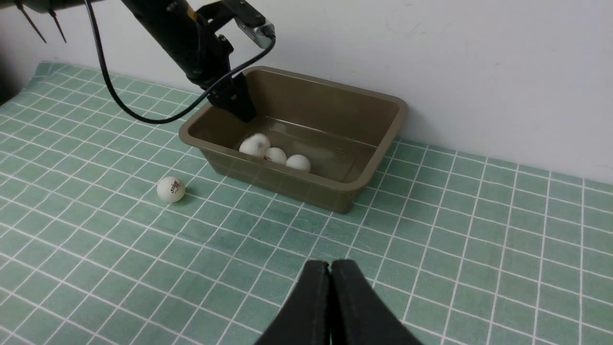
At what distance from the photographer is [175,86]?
91.8cm

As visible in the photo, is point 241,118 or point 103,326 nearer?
point 103,326

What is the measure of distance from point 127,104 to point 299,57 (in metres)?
0.382

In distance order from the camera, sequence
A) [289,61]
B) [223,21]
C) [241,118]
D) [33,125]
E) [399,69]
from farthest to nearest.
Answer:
[33,125] → [289,61] → [399,69] → [241,118] → [223,21]

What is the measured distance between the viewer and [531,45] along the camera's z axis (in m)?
0.575

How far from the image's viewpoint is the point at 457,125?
0.705m

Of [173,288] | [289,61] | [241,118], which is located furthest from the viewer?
[289,61]

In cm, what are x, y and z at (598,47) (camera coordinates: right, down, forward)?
(35.3, -16.6, 54.3)

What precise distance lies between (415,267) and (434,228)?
75 mm

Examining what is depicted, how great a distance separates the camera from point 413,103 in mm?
710

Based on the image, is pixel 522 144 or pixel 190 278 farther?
pixel 522 144

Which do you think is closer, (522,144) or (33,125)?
(522,144)

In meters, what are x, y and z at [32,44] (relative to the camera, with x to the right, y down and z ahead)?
(-0.666, -0.318, 1.022)

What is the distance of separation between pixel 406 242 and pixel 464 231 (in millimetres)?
85

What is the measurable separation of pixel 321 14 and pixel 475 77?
0.250 m

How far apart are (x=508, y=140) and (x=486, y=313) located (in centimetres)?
29.1

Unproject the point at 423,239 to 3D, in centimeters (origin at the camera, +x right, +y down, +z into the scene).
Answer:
(15.0, 8.3, 60.9)

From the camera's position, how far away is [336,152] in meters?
0.751

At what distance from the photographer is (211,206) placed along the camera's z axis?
2.207 feet

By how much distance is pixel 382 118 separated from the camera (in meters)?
0.715

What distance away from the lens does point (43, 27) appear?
0.959 metres

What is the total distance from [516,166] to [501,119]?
8.9 centimetres

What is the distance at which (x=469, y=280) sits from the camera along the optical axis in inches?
22.01
